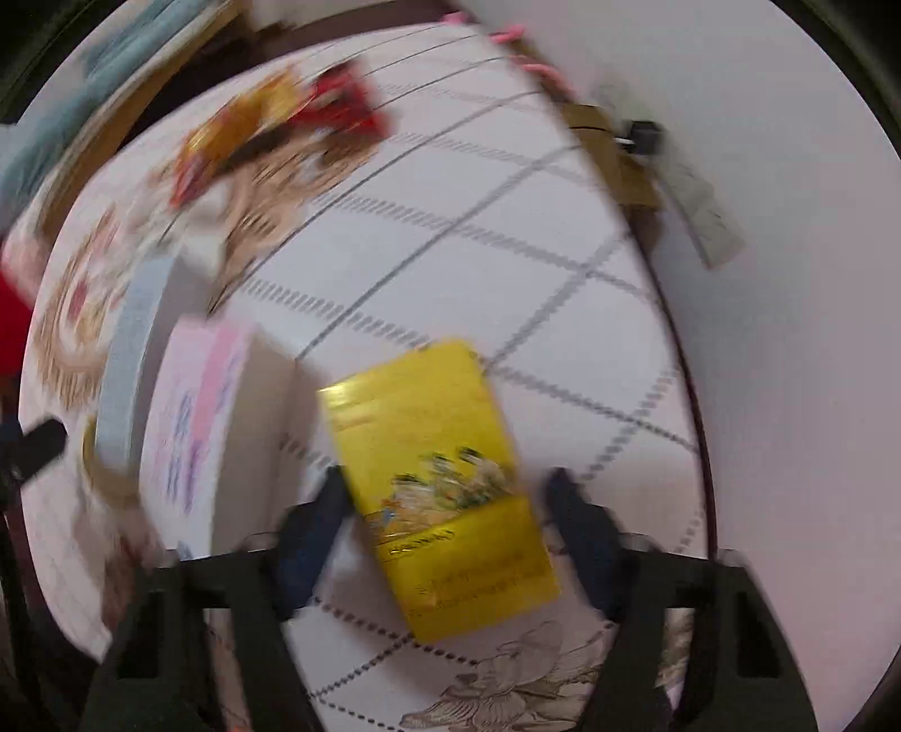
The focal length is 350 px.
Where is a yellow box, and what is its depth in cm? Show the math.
Location: (420, 438)
Opposite edges: (366, 520), (513, 464)
Apparent size = √((513 - 366)² + (520 - 464)²) = 157 px
Actual size ≈ 5.3 cm
Depth = focal length · actual size / apparent size = 350 · 5.3 / 157 = 11.8 cm
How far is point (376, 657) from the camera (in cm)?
10.8
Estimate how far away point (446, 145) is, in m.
0.159
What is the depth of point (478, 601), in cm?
10.3
